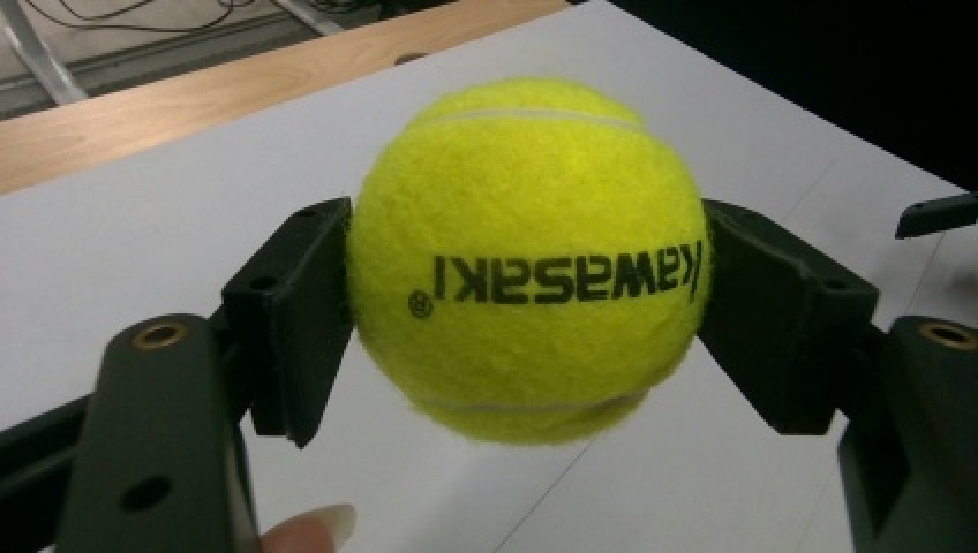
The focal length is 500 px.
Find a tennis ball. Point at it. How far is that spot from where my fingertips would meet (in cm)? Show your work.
Where the fingertips would meet: at (511, 254), depth ≈ 10.8 cm
Tennis ball: at (527, 247), depth ≈ 6.2 cm
Ahead = object depth - fingertip depth = 6.2 - 10.8 = -4.6 cm
Right of the fingertips ≈ 0.0 cm
Down from the fingertips ≈ 0.1 cm
Total distance = √(ahead² + right² + down²) = √((-4.6)² + 0.0² + 0.1²) = 4.6 cm
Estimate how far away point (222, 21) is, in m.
1.69
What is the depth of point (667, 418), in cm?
24.6
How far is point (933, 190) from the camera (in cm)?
42.2
